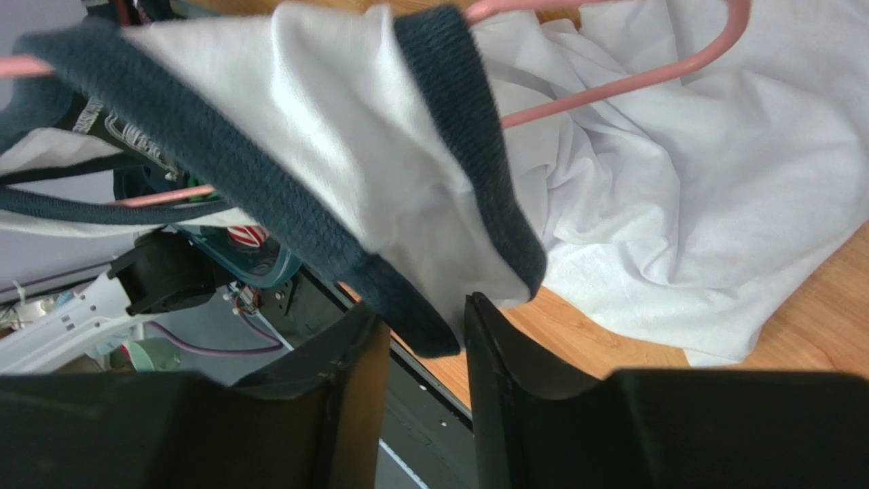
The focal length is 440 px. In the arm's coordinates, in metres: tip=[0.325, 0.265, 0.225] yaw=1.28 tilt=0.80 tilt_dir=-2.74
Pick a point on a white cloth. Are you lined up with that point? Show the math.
White cloth: pixel (692, 182)
Going straight down, the gripper lands at: (566, 210)
Gap right in the image: about 0.063 m
Gap up in the image: about 0.019 m
Image right, in the arm's axes = (cos(yaw), sin(yaw)) = (cos(1.28), sin(1.28)) = (0.287, 0.958)
Image up, in the arm's axes = (-sin(yaw), cos(yaw)) = (-0.958, 0.287)
Move = gap right * image right + gap up * image up = 0.063 * (0.287, 0.958) + 0.019 * (-0.958, 0.287) = (0.000, 0.066) m
New position = tip + move = (0.325, 0.265) + (0.000, 0.066) = (0.325, 0.331) m
Length of the move = sqrt(0.000^2 + 0.066^2) = 0.066 m
Lined up (within 0.02 m)? 0.066 >= 0.02, so no
